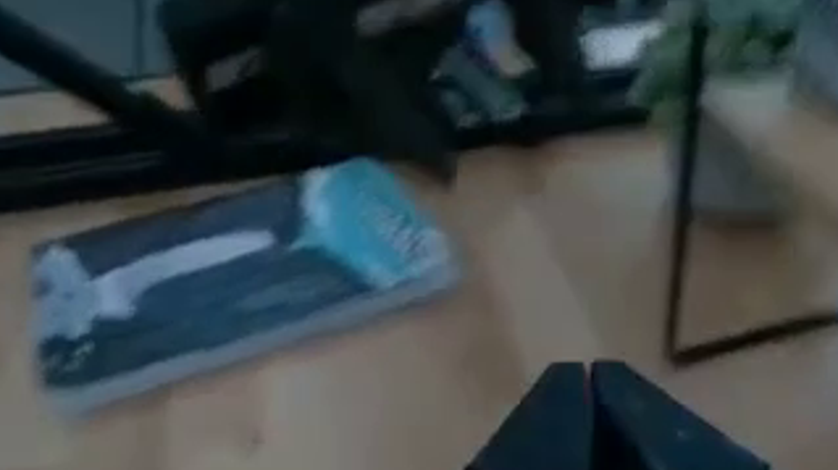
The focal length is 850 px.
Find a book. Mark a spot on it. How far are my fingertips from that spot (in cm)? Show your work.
Where the fingertips would meet: pixel (588, 395), depth ≈ 10.9 cm
Book: pixel (174, 290), depth ≈ 46.6 cm
Forward = object depth - fingertip depth = 46.6 - 10.9 = 35.7 cm
Right of the fingertips ≈ -19.2 cm
Down from the fingertips ≈ 0.3 cm
Distance = sqrt(forward^2 + right^2 + down^2) = sqrt(35.7^2 + (-19.2)^2 + 0.3^2) = 40.5 cm
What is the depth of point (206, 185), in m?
0.573
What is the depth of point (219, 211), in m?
0.533
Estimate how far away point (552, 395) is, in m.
0.093
